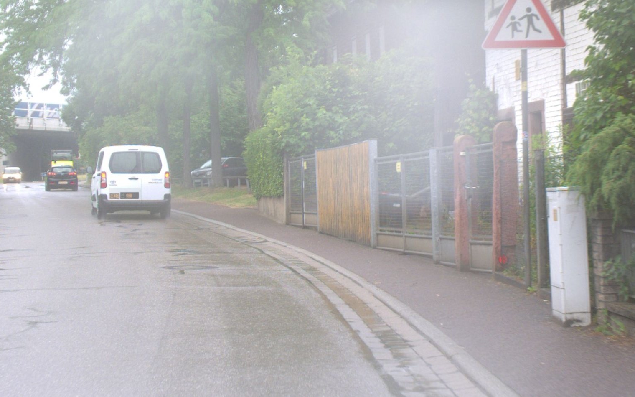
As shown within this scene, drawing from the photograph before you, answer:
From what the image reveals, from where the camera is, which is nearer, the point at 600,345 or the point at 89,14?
the point at 600,345

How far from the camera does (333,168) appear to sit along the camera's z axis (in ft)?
86.4

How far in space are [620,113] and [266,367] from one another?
3.91 m

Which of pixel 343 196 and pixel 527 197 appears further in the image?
pixel 343 196

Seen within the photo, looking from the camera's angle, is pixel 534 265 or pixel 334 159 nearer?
pixel 534 265

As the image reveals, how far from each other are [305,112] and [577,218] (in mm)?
19406

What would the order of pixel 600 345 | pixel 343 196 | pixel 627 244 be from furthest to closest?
pixel 343 196 → pixel 627 244 → pixel 600 345

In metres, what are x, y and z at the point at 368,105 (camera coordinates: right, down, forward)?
(1.09, -1.98, 30.62)

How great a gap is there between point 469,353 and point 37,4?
55.8 meters

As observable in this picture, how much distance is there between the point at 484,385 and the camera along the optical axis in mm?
9176

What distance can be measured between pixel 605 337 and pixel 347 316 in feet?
9.65

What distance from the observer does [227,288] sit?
15.7 metres

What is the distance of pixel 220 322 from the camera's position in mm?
12732

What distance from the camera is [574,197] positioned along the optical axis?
11321mm

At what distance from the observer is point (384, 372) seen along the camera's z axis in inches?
391

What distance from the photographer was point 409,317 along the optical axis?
43.3ft

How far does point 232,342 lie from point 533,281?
4.80 metres

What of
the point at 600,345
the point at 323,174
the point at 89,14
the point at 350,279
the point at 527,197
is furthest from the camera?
the point at 89,14

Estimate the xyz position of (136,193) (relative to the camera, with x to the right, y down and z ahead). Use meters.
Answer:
(-4.30, -0.12, 33.94)

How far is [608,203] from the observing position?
1071 cm

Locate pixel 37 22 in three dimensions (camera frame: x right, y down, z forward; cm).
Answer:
(-1259, -784, 6405)

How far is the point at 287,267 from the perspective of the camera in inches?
745

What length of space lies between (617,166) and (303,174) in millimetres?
19714
